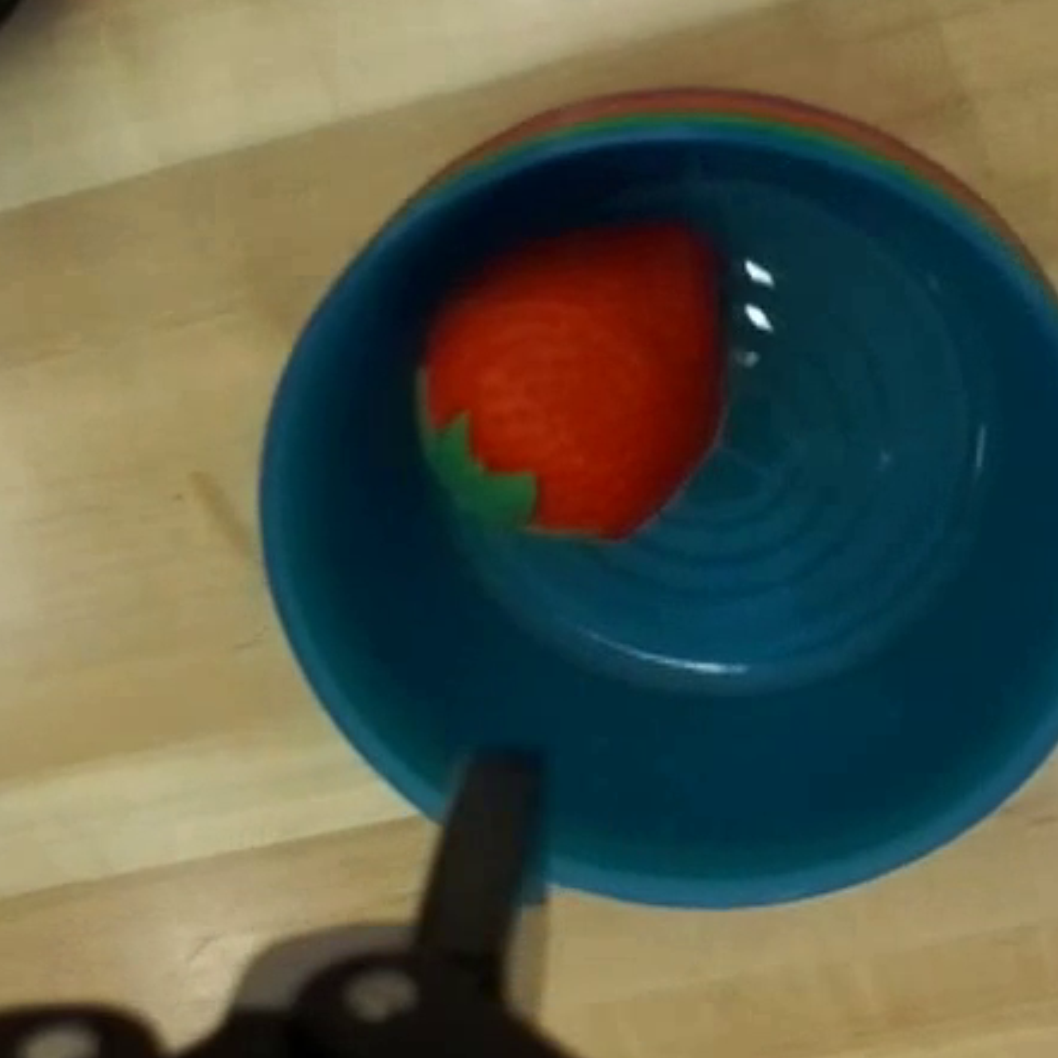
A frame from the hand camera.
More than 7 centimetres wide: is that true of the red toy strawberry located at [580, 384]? nope
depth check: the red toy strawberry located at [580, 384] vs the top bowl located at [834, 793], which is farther the top bowl
